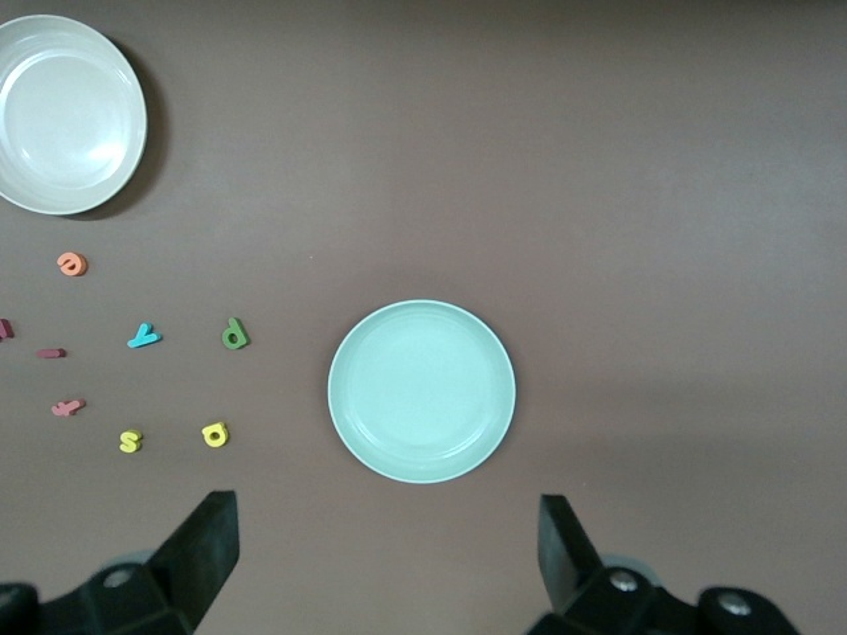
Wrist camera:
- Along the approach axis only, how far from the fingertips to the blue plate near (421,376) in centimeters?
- 39.3 cm
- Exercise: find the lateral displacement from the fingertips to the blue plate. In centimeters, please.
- 0.9 cm to the right
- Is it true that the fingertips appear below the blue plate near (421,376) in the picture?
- yes
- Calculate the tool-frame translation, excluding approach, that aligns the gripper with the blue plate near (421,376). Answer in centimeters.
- 0.9 cm to the right, then 4.8 cm down
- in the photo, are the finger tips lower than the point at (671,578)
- no
